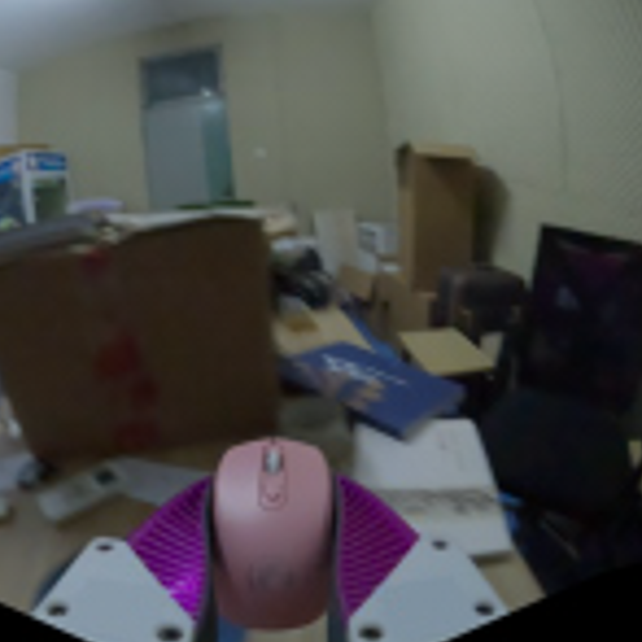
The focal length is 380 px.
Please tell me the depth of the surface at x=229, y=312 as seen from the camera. The depth is 477 mm.
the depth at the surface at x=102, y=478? It's roughly 414 mm from the lens.
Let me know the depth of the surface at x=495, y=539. Roughly 318 mm from the viewpoint.
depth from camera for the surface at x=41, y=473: 412 mm from the camera.
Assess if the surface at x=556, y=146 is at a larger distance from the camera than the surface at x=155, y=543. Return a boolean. True
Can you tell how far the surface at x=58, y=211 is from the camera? 2930 mm from the camera.
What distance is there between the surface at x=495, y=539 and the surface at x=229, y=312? Roughly 417 mm.
